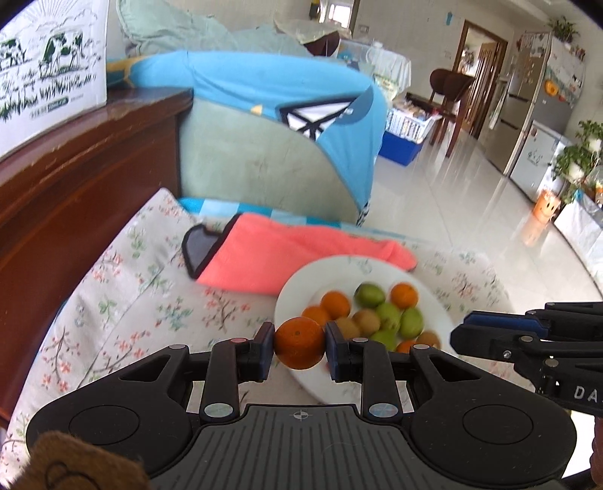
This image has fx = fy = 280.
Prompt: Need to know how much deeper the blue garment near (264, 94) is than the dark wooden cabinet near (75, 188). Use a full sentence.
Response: The difference in camera distance, the blue garment near (264, 94) minus the dark wooden cabinet near (75, 188), is 5 inches.

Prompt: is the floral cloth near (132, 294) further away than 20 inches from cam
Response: no

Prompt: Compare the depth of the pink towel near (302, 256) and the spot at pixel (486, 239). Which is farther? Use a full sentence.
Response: Depth comparison of the pink towel near (302, 256) and the spot at pixel (486, 239): the farther is the spot at pixel (486, 239).

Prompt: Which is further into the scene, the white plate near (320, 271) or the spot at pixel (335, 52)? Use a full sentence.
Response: In this photo, of the white plate near (320, 271) and the spot at pixel (335, 52), the more distant one is the spot at pixel (335, 52).

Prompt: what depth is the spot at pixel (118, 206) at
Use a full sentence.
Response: The z-distance from the camera to the spot at pixel (118, 206) is 11 inches.

